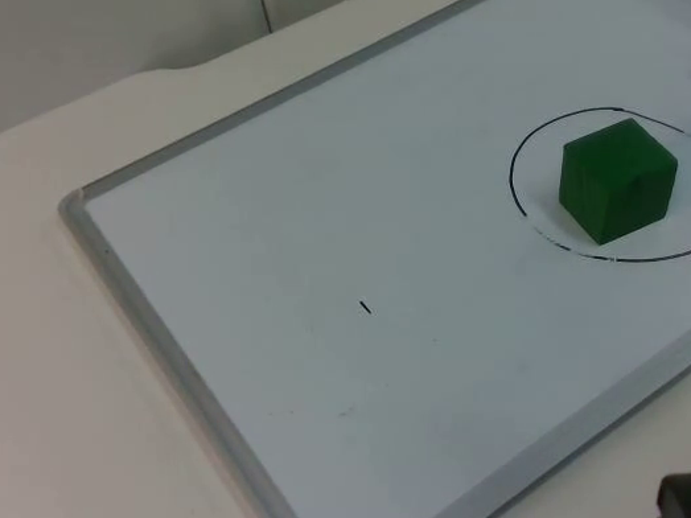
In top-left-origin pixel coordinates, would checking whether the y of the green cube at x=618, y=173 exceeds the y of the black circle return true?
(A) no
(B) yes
A
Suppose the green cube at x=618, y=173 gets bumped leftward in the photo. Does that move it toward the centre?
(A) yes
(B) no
A
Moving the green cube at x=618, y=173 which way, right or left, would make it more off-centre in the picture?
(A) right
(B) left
A
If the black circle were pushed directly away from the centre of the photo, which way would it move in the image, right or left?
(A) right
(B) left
A
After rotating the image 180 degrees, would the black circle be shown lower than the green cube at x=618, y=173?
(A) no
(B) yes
A
